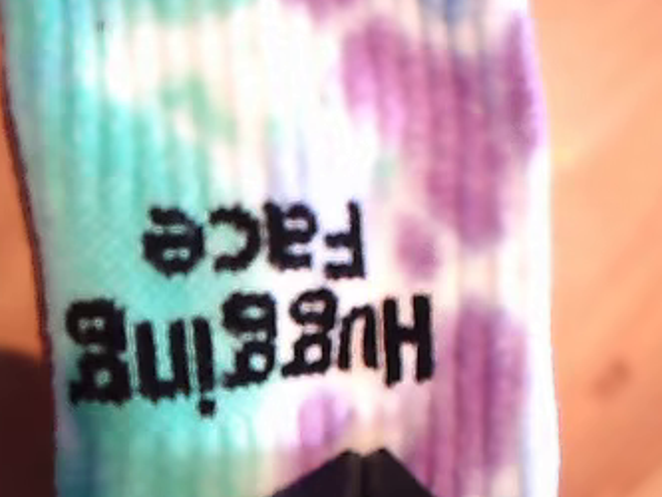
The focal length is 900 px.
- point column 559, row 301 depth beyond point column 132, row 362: 21 millimeters
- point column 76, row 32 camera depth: 125 millimeters
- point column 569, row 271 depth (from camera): 143 millimeters
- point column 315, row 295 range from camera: 127 millimeters
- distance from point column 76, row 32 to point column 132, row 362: 46 millimeters
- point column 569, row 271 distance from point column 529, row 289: 11 millimeters
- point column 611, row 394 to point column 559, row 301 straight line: 18 millimeters
